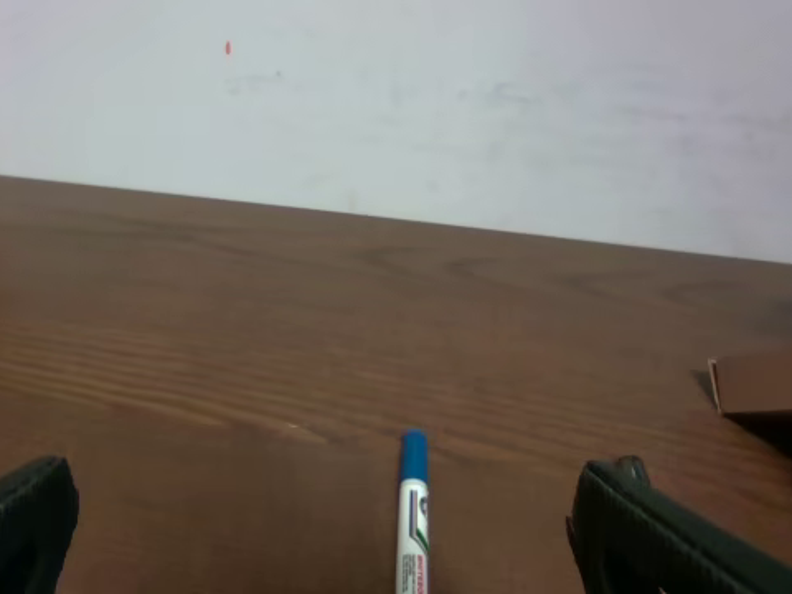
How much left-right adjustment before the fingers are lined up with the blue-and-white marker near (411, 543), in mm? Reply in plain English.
Relative to the jaws, the side-to-side position of the blue-and-white marker near (411, 543) is 44mm to the right.
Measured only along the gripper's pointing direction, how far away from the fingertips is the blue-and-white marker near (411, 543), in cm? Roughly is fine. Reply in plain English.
The forward distance from the fingertips along the tool axis to the blue-and-white marker near (411, 543) is 10cm.
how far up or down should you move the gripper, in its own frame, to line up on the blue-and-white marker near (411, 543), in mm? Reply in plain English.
The TCP, moving up or down in the gripper frame to center on the blue-and-white marker near (411, 543), needs to go 142mm down.
